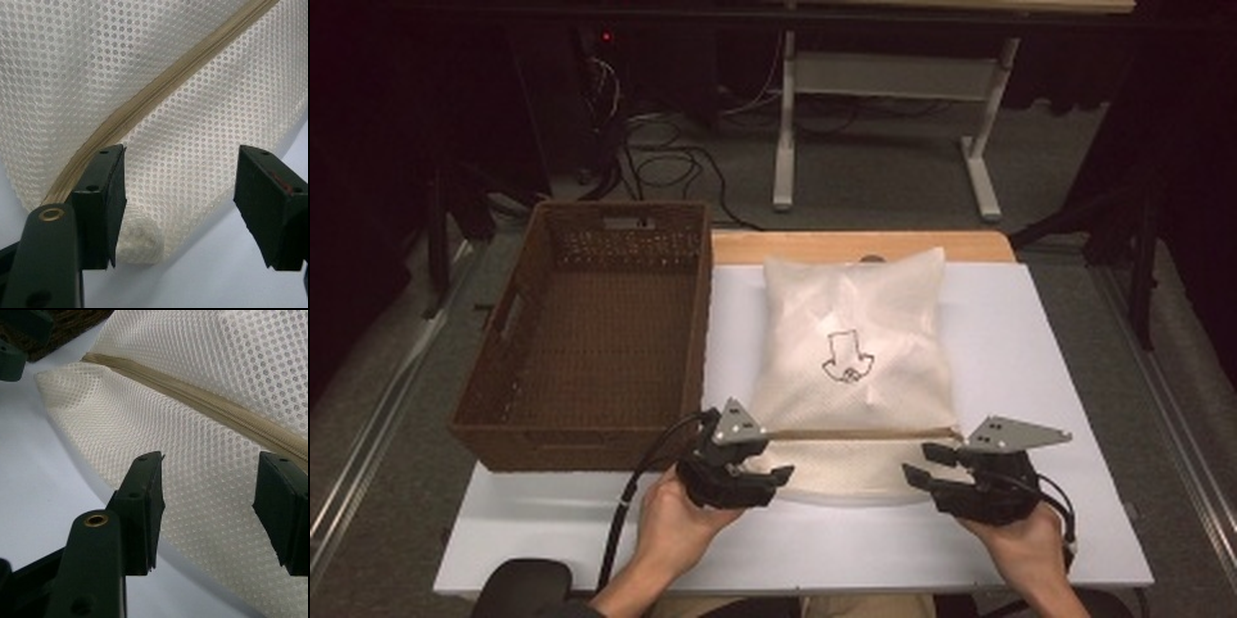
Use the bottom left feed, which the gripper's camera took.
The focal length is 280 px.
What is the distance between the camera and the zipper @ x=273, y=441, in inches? 5.2 inches.
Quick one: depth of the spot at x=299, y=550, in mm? 71 millimetres.
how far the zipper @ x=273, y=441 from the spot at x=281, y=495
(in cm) 6.1 centimetres.
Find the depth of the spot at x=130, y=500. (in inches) 2.9 inches.
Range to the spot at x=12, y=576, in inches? 2.5 inches.
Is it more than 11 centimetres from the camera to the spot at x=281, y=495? No.
